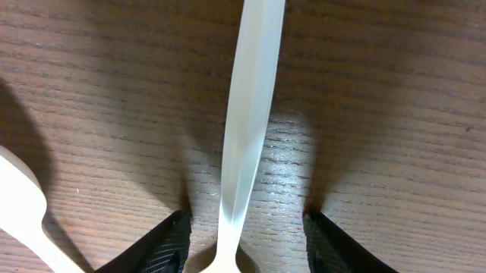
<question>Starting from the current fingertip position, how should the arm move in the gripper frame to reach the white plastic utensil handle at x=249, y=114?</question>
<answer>2 millimetres to the right, 48 millimetres up and 6 millimetres back in the gripper frame.</answer>
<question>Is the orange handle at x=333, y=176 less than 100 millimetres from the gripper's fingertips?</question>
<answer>I don't see the orange handle anywhere in the frame.</answer>
